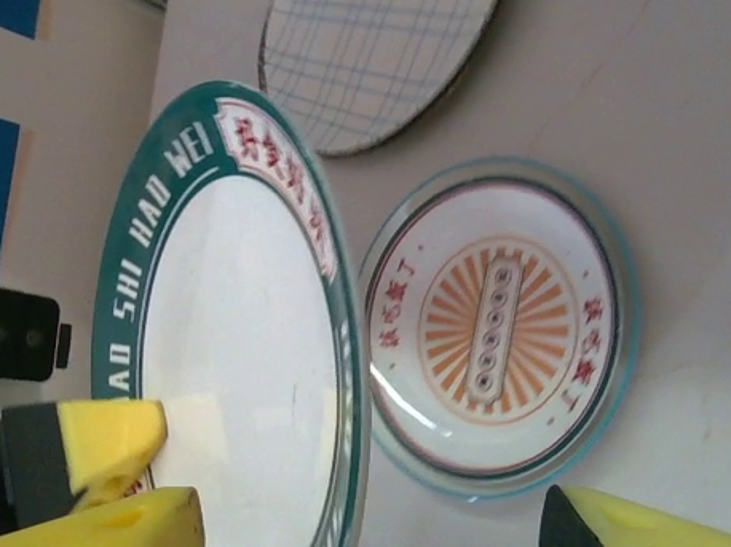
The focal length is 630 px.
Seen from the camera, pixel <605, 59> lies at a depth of 14.5 inches.
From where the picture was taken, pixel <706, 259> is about 12.2 inches away.
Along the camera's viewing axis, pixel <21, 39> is 29.9 inches out.
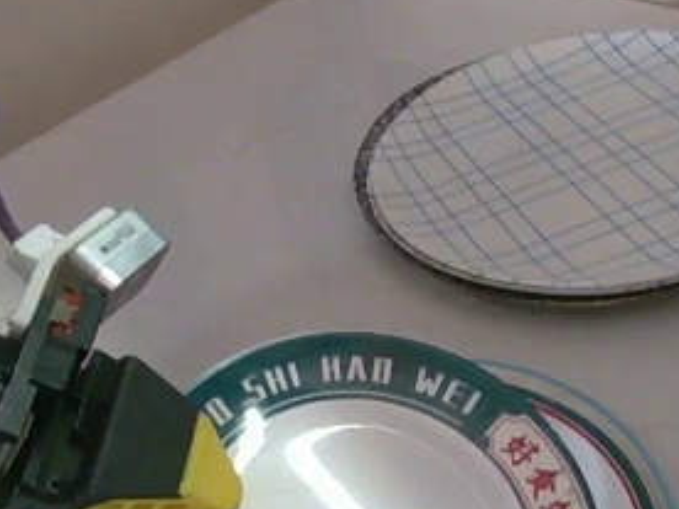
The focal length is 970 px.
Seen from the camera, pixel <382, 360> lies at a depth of 16.1 inches.
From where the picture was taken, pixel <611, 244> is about 19.8 inches away.
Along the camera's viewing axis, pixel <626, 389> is 18.0 inches out.
